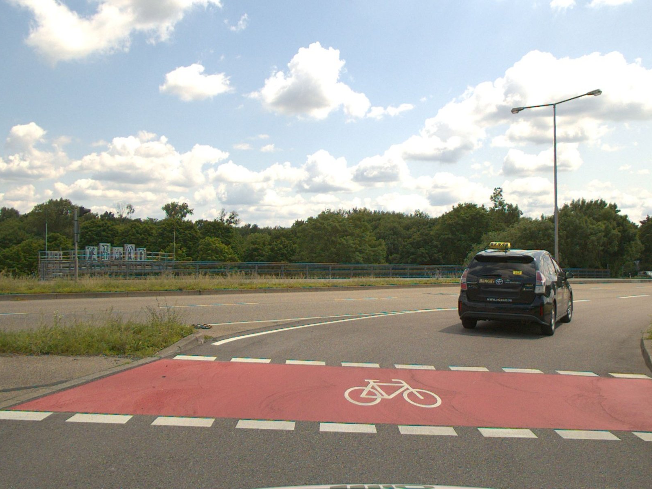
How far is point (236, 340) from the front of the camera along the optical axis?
398 inches

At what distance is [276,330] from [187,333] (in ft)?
7.04

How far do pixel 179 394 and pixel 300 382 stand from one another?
1.37 m

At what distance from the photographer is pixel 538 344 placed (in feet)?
36.0

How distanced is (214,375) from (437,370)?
2.80 metres

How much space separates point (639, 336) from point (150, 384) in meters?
9.46

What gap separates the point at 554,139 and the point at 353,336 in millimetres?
31464

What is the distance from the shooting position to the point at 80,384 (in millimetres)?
6989

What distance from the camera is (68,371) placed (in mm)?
7455

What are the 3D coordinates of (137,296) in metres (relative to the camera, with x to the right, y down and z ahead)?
(-5.38, 1.41, 19.01)

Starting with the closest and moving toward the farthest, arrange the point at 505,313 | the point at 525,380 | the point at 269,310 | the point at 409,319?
the point at 525,380 → the point at 505,313 → the point at 409,319 → the point at 269,310

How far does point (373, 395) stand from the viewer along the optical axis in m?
6.91

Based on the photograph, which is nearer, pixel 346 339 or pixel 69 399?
pixel 69 399

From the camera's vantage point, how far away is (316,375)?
25.7ft

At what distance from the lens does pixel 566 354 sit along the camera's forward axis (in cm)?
978

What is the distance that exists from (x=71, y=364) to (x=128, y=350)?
2.95 feet

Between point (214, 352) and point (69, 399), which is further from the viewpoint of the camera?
point (214, 352)

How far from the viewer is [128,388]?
6.91 metres

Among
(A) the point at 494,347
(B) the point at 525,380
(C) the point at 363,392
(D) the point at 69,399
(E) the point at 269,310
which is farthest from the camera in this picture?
(E) the point at 269,310

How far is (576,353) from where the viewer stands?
1019 centimetres

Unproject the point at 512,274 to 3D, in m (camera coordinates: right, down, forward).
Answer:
(3.37, 0.52, 11.81)

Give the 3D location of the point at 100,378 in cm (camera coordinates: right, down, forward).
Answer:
(-248, 141, 733)

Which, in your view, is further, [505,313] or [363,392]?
[505,313]
